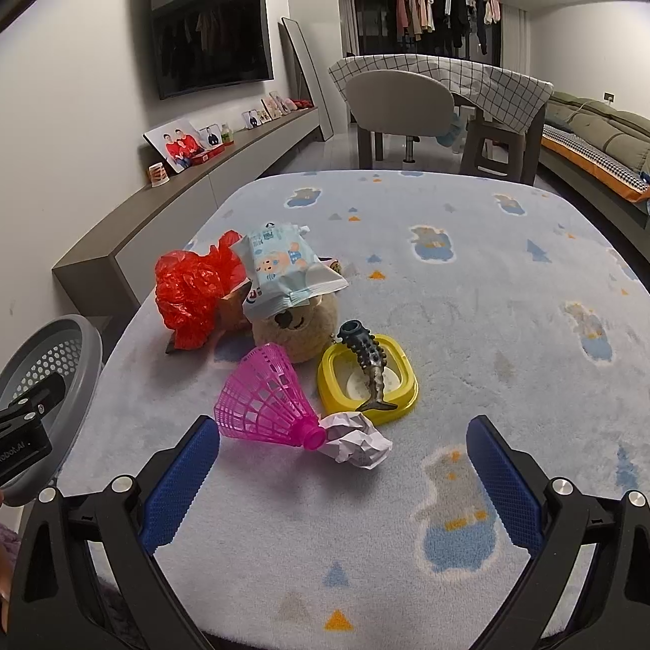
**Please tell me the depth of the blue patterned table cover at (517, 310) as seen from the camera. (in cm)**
27.1 centimetres

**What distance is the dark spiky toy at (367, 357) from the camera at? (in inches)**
8.2 inches

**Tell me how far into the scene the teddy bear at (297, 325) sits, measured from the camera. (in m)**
0.221 metres

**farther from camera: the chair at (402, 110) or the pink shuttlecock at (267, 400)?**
the chair

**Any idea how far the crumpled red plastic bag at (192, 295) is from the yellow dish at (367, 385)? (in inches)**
6.1 inches

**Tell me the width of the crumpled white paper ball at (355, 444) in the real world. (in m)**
0.039 metres

